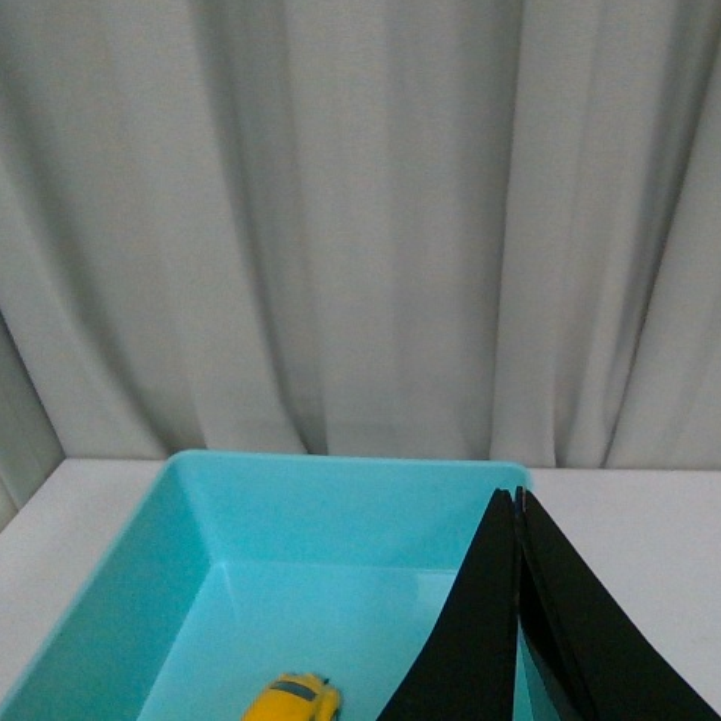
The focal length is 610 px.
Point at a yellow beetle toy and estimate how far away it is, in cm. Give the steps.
Position in the image: (293, 700)
Edges: (256, 696), (340, 696)
Size in the image = 340 - 256 = 84 px
Actual size: about 4.9 cm
Distance = focal length * actual size / size in the image = 610 * 4.9 / 84 = 35.6 cm
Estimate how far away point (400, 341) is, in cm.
45.7
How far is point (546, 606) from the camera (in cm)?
7.3
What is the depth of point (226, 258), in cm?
41.2
